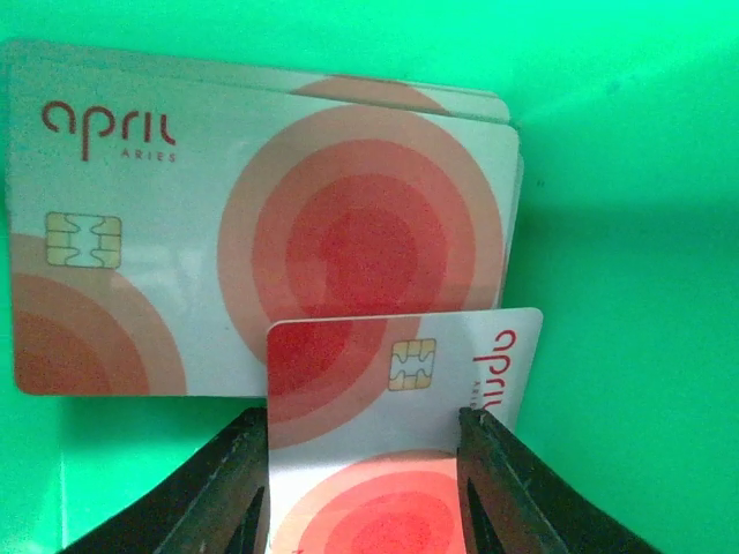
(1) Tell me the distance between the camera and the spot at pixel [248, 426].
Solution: About 8.3 cm.
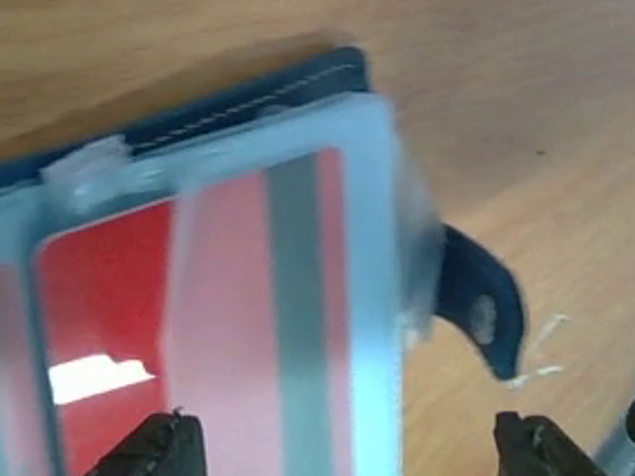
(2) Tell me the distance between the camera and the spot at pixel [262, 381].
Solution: About 14.3 cm.
